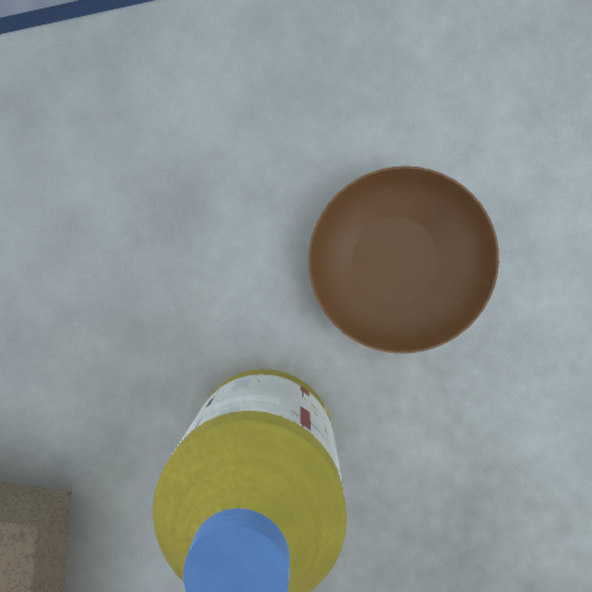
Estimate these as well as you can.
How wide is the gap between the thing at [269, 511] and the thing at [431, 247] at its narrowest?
3.2 cm

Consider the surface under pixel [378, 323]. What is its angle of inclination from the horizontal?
37 degrees

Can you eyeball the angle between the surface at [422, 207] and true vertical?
60 degrees

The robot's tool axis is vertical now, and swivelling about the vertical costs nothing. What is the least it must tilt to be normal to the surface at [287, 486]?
54 degrees

